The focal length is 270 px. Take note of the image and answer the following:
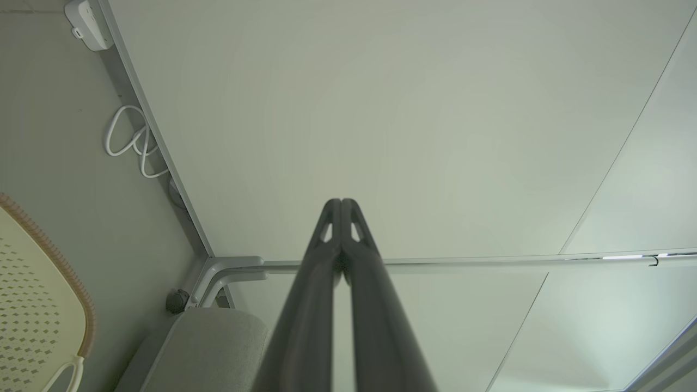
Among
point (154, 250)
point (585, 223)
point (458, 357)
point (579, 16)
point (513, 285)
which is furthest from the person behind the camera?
point (458, 357)

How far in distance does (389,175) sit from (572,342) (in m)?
1.172

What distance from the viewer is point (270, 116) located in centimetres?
63.4

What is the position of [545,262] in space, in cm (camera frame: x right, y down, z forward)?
(65.7, 25.0, 87.0)

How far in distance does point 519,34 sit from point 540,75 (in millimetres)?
110

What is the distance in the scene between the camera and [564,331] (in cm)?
105.7

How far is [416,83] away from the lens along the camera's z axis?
0.593 metres

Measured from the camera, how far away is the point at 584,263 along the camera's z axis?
2.788 ft

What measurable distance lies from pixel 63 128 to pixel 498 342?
1.598 meters

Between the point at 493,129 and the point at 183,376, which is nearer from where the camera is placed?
the point at 183,376

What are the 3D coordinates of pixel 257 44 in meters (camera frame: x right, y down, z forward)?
(-0.191, -0.298, 0.548)

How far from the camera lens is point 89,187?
54.1cm

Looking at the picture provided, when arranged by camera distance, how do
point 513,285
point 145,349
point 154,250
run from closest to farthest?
point 145,349 < point 154,250 < point 513,285

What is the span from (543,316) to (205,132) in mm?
1327

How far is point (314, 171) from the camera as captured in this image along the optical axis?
71.9 cm

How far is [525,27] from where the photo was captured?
0.531m

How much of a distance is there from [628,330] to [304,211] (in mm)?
1444

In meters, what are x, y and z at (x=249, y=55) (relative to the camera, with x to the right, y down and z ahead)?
(-0.212, -0.281, 0.560)

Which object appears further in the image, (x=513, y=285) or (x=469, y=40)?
(x=513, y=285)

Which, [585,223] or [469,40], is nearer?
[469,40]

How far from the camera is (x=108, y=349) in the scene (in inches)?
22.09

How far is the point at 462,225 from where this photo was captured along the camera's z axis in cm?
82.4

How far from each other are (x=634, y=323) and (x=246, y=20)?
5.652 ft
